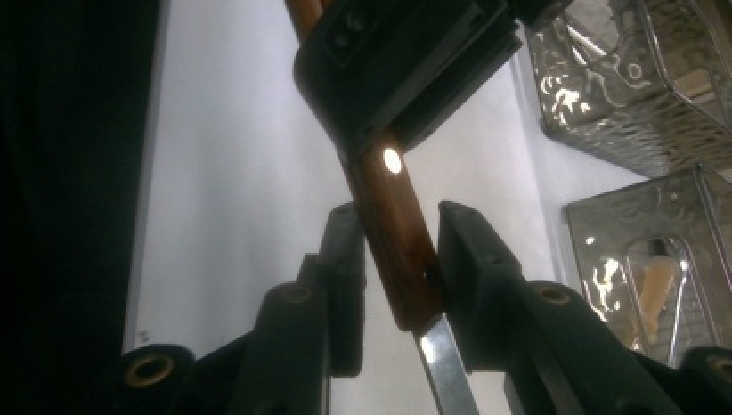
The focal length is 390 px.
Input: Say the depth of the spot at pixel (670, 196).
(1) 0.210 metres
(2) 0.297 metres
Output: 1
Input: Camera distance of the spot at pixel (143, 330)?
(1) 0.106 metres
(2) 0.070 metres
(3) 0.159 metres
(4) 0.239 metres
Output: 1
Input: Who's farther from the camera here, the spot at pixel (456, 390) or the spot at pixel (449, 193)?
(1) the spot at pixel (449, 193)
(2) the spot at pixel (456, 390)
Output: 1
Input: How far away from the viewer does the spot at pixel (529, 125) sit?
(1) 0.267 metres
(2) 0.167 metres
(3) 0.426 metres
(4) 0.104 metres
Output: 1
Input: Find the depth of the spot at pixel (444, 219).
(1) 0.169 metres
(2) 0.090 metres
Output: 2
